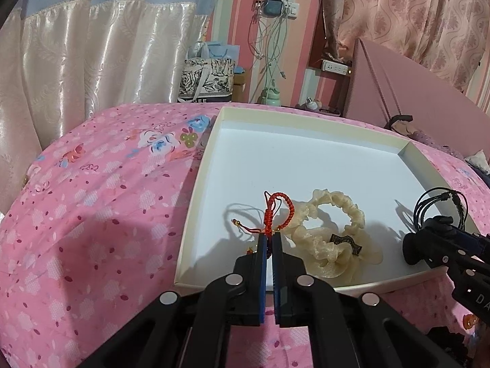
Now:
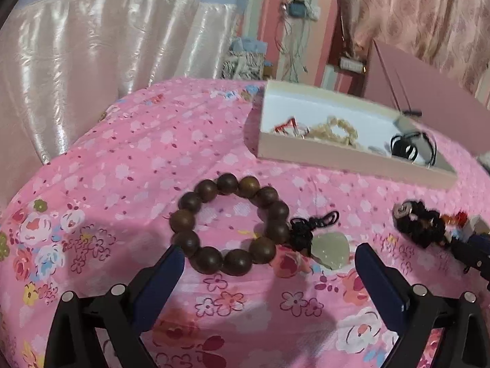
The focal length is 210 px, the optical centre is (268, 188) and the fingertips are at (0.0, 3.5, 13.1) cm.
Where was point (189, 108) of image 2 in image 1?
[102, 177]
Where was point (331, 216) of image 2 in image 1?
out of view
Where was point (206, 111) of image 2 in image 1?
[120, 186]
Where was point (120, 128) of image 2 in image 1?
[23, 224]
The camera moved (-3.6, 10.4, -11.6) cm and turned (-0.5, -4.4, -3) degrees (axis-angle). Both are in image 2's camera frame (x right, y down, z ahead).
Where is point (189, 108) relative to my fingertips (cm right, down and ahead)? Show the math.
In image 1: (102, 177)
Lens distortion: too large to triangulate
Depth ~ 29.3 cm
Right of the camera ~ -12.3 cm
Down from the camera ~ -12.4 cm
Offset = (right, down, depth) - fingertips = (-12.3, -12.4, 29.3) - (0.0, 3.5, 13.1) = (-12.3, -15.9, 16.2) cm
Between the fingers? no
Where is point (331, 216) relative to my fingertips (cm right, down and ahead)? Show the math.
In image 1: out of view, so can't triangulate
Depth ~ 17.8 cm
Right of the camera ~ 5.5 cm
Down from the camera ~ 2.4 cm
Offset = (right, down, depth) - fingertips = (5.5, 2.4, 17.8) - (0.0, 3.5, 13.1) = (5.5, -1.1, 4.7) cm
Between the fingers? no
